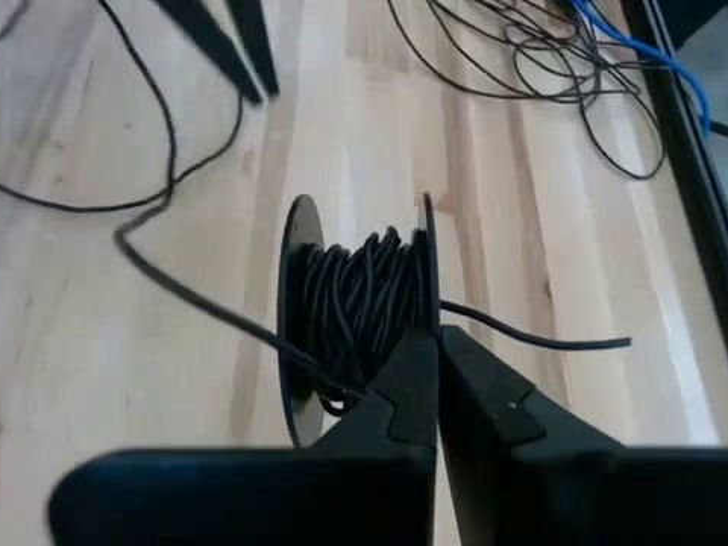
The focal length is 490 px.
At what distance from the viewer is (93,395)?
195 millimetres

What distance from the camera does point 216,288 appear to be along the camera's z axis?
227 mm

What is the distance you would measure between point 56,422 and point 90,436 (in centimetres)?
1.3

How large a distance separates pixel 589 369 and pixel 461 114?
0.181 meters

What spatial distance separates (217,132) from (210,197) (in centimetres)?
4.0

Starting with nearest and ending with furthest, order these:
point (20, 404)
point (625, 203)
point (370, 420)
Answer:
point (370, 420)
point (20, 404)
point (625, 203)

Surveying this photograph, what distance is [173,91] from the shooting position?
261mm

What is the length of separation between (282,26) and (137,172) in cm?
13.6

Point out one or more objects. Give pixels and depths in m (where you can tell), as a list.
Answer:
- small black spool (302, 310): 0.132 m
- cord (361, 310)

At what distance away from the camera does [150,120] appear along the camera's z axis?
25.0 centimetres

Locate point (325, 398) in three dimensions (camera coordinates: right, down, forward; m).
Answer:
(-0.010, 0.032, 0.125)

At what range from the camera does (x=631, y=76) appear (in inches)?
16.10

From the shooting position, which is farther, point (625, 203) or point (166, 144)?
point (625, 203)

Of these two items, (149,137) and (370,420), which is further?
(149,137)

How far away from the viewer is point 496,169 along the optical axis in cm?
31.5

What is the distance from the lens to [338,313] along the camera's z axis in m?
0.125

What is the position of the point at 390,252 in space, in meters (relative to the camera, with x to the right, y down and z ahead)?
(0.007, -0.006, 0.132)

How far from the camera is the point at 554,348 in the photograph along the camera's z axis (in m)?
0.270
